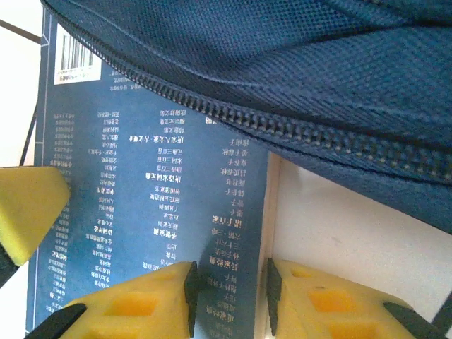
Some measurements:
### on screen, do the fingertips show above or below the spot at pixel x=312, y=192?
Below

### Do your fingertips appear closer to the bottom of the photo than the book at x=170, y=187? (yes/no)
Yes

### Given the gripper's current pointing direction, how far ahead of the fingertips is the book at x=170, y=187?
20 mm

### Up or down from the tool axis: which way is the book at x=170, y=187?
Up

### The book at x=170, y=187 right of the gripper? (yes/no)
No

